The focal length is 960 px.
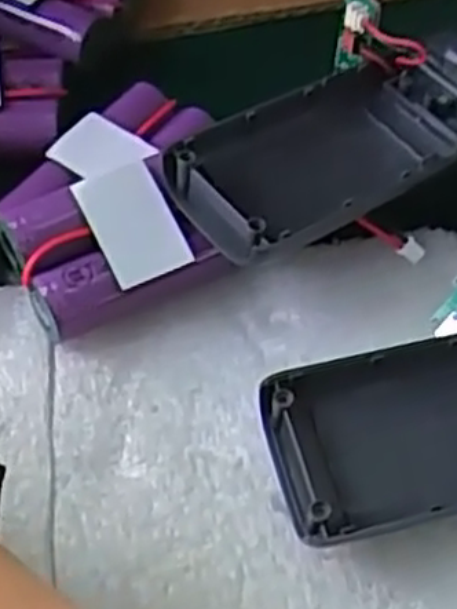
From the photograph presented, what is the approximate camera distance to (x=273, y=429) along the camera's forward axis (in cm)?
22.6

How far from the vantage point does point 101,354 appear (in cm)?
24.7

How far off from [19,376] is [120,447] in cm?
3.2

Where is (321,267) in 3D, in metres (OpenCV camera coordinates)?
(0.026, -0.010, 0.268)

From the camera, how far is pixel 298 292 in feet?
0.861

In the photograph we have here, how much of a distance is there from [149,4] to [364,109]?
0.303ft

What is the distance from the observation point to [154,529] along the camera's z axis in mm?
220

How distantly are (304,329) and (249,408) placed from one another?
0.101ft

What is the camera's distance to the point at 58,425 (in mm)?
236

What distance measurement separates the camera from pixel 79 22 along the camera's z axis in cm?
30.9

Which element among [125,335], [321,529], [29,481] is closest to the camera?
[321,529]

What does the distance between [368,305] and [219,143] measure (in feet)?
0.190

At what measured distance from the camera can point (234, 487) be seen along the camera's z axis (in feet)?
0.745

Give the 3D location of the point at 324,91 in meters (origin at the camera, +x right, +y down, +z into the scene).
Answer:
(0.027, -0.059, 0.268)

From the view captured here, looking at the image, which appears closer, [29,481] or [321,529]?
[321,529]

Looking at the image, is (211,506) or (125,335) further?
(125,335)

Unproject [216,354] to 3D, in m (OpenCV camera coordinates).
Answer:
(-0.003, 0.013, 0.249)

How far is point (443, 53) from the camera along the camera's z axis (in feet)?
0.894

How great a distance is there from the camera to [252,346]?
9.89 inches

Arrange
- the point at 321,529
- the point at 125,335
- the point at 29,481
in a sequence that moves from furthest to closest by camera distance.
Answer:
the point at 125,335 → the point at 29,481 → the point at 321,529

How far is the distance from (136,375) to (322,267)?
6.1 centimetres

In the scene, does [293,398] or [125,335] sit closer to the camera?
[293,398]

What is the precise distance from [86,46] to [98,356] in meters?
0.113
